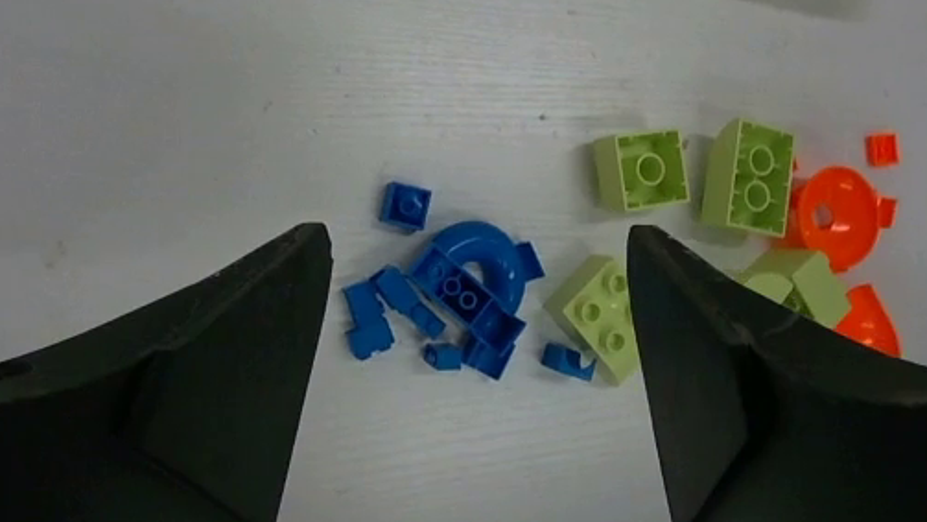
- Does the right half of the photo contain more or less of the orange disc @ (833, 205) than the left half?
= more
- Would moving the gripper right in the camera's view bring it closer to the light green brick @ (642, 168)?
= yes
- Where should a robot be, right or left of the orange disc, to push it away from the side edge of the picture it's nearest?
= right
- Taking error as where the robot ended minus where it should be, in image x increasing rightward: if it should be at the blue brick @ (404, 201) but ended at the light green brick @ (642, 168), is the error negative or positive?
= positive
